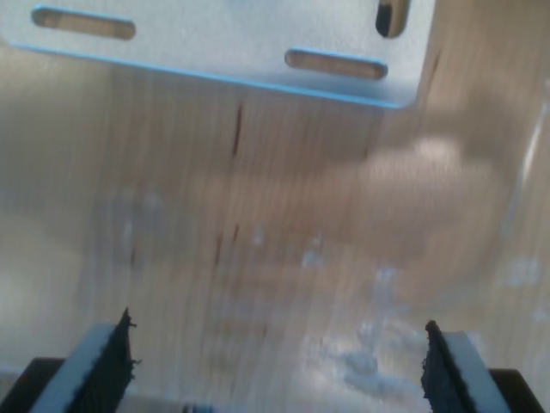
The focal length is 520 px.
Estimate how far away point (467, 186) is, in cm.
16.9
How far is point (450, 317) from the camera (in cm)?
17.6
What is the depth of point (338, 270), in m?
0.174
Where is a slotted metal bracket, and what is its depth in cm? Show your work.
Position in the image: (216, 44)
Endpoints: (56, 53), (424, 53)
Size in pixels = 424 - 56 = 368 px
Physical size ≈ 11.2 cm
Depth = focal length · physical size / size in pixels = 520 · 11.2 / 368 = 15.8 cm
